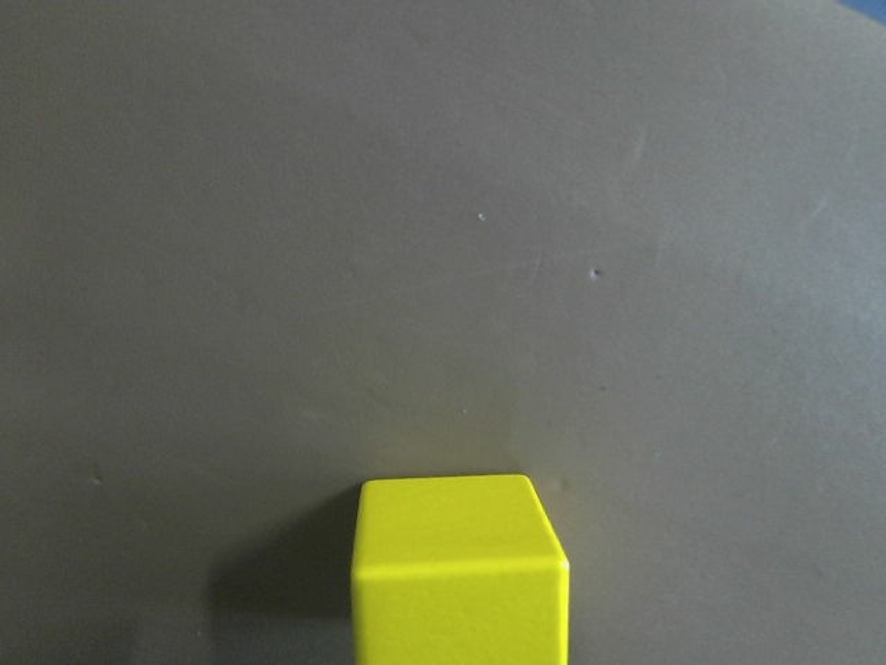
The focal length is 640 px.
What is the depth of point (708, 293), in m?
0.186
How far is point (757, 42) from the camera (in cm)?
17.3
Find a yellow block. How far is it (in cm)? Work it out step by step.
Location: (460, 575)
Endpoints: (352, 570), (568, 570)
Apparent size = 568 − 352 = 216 px
True size ≈ 4.9 cm
Depth = focal length × true size ÷ apparent size = 640 × 4.9 ÷ 216 = 14.5 cm
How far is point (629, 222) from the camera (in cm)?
18.0
